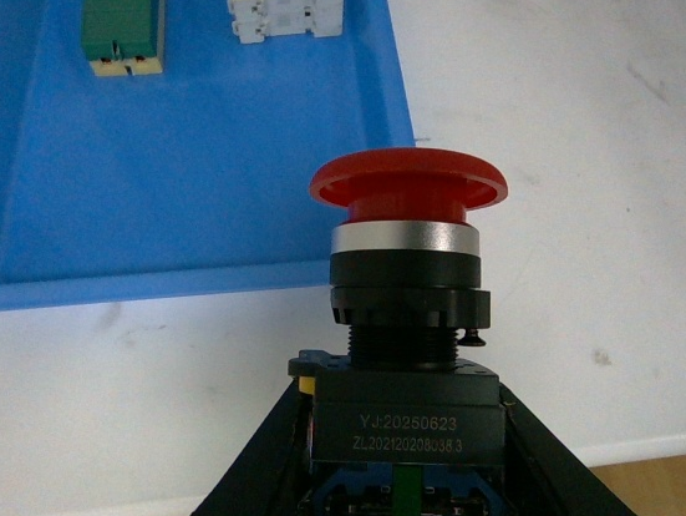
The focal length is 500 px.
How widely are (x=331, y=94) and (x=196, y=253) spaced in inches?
5.58

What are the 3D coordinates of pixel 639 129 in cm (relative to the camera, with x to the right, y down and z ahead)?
(20.4, -8.9, 34.1)

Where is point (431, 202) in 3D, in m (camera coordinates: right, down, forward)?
(0.015, -0.009, 0.085)

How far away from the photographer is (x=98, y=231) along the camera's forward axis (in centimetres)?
29.2

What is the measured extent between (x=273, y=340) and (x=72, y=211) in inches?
5.71

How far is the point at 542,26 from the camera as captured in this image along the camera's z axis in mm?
377

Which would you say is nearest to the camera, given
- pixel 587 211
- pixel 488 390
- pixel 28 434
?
pixel 488 390

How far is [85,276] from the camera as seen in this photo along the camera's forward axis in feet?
0.920

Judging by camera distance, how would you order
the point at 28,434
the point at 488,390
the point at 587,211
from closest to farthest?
1. the point at 488,390
2. the point at 28,434
3. the point at 587,211

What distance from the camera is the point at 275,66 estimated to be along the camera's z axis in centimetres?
34.6

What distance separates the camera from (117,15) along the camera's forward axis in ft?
1.048

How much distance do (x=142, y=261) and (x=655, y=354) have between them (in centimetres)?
29.6

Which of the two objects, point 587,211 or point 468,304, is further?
point 587,211

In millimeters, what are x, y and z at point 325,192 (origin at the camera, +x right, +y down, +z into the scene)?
(-3, -12, 95)

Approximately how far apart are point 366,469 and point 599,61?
1.264 ft

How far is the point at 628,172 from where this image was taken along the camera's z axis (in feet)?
1.067

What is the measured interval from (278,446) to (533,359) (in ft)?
0.753

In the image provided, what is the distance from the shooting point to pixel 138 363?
0.860 feet

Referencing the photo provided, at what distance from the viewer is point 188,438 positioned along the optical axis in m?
0.247

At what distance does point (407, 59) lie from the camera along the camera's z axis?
0.359 m

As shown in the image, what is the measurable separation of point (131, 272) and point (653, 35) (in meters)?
0.409

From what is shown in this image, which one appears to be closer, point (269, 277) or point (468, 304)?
point (468, 304)

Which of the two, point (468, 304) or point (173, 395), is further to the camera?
point (173, 395)
